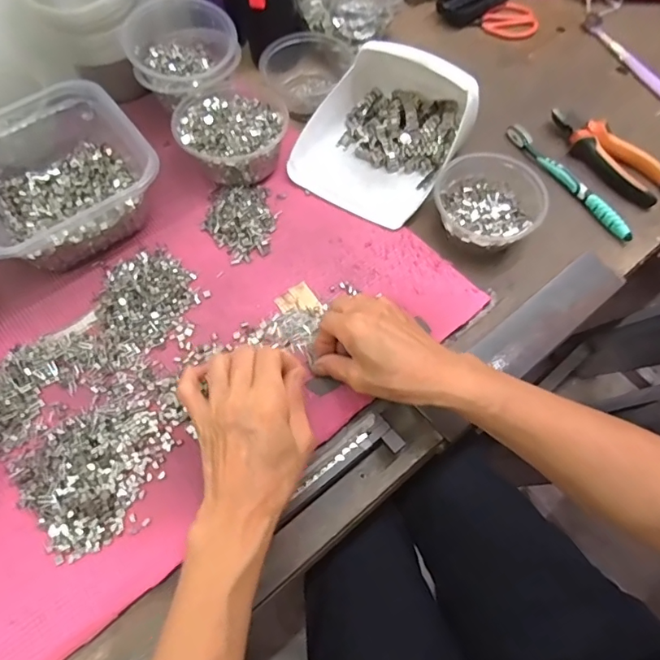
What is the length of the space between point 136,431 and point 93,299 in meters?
0.145

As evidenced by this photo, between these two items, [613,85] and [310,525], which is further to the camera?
[613,85]

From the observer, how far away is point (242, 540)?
0.305 metres

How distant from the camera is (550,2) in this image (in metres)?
0.693

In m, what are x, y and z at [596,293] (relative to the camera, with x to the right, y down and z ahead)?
(0.261, -0.036, 0.483)

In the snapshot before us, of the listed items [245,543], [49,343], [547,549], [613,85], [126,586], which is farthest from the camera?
[613,85]

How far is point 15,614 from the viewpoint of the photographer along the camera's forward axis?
357 millimetres

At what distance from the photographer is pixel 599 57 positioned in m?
0.650

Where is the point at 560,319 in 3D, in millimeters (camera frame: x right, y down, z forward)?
(220, -10, 470)

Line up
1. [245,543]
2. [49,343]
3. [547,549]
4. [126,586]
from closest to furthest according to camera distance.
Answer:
1. [245,543]
2. [126,586]
3. [49,343]
4. [547,549]

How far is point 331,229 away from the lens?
51.1cm

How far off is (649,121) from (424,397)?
0.509 m

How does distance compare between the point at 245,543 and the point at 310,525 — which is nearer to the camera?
the point at 245,543

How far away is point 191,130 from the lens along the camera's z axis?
49.3cm

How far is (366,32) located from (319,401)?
45.9 centimetres

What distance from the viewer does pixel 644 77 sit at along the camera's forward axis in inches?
24.31

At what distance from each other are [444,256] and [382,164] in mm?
133

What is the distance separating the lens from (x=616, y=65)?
0.638m

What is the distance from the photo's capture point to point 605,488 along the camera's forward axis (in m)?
0.333

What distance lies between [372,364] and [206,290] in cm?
19.5

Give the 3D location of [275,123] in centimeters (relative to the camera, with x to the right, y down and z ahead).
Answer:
(-5.7, -21.4, 51.3)

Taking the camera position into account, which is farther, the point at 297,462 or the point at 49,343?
the point at 49,343

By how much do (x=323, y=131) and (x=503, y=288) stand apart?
0.261 meters
